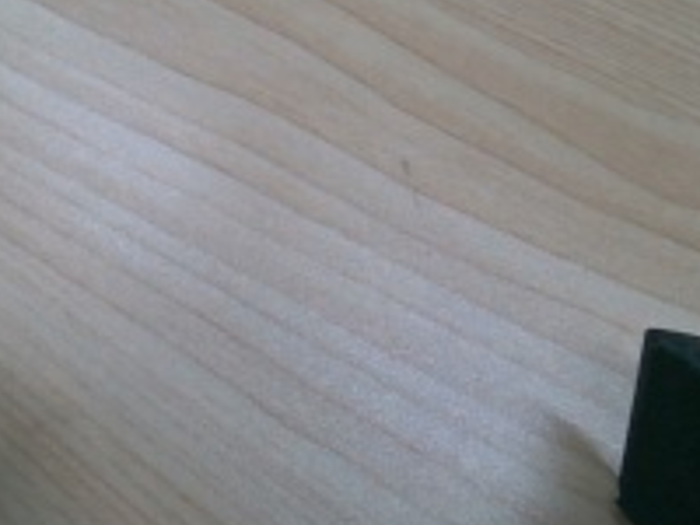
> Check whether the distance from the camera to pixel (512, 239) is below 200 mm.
yep
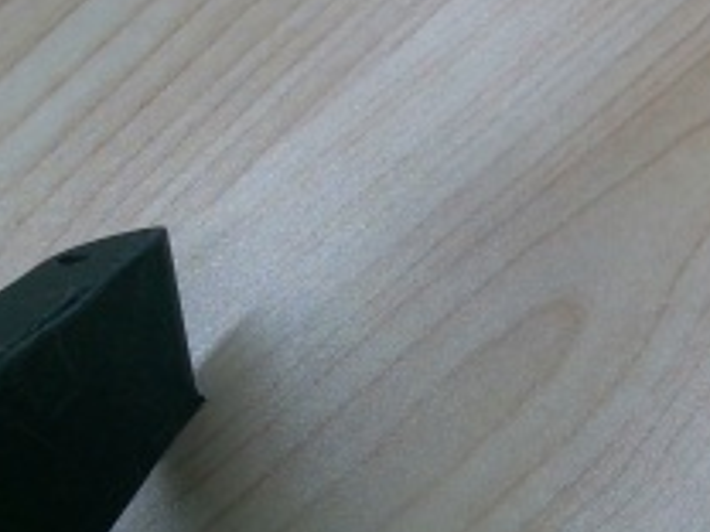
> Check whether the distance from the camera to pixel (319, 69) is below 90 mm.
nope
